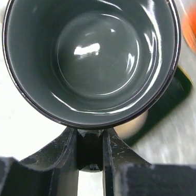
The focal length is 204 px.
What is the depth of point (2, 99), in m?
0.347
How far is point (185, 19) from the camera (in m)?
0.360
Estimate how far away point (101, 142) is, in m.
0.099
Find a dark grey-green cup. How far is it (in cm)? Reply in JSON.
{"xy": [92, 47], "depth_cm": 13.6}
